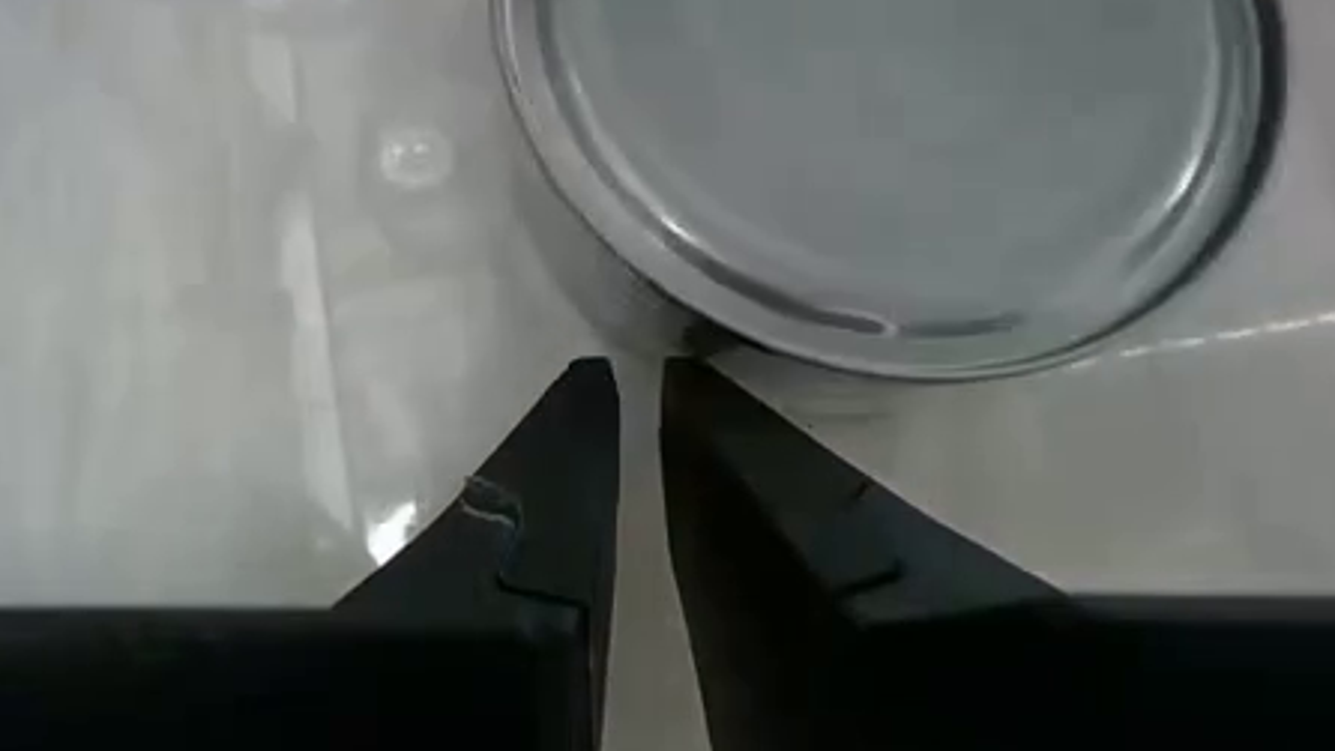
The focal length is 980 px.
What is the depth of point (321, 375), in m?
0.134
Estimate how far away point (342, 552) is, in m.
0.128
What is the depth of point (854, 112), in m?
0.110
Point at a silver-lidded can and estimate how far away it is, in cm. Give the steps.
Position in the image: (884, 10)
Endpoints: (498, 44), (1279, 44)
Apparent size = 1279 − 498 = 781 px
Real size ≈ 9.1 cm
Depth = focal length × real size / apparent size = 980 × 9.1 / 781 = 11.4 cm
